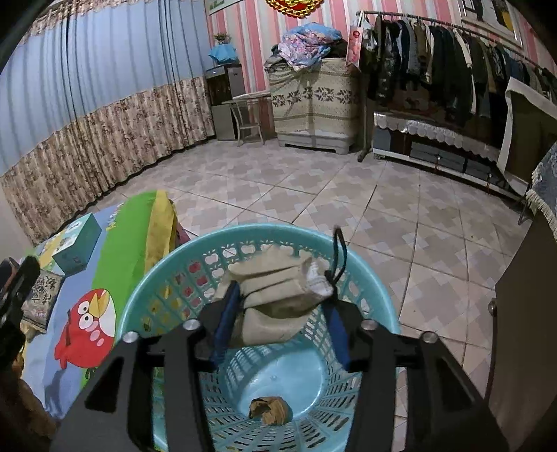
> Give an estimate of the distance between the single turquoise lattice basket near x=167, y=278 and the tiled floor near x=313, y=195. Use cm. Roughly is fine.
About 113 cm
> The tiled floor near x=313, y=195 closer than the spot at pixel x=141, y=94? Return a boolean.
True
> how far the spot at pixel x=268, y=141 from the spot at pixel x=141, y=94
Use cm. Roughly is fine.
About 166 cm
> Which is more close to camera, the single turquoise lattice basket near x=167, y=278 or the spot at pixel x=453, y=281?
The single turquoise lattice basket near x=167, y=278
> Taking depth into account, what's the distance between the spot at pixel x=240, y=111 and the spot at pixel x=172, y=62? Use cm. Roughly is fine.
About 117 cm
> How far off is the spot at pixel x=241, y=114 from whoever took this picture? Use cm. Roughly is fine.
About 232 cm
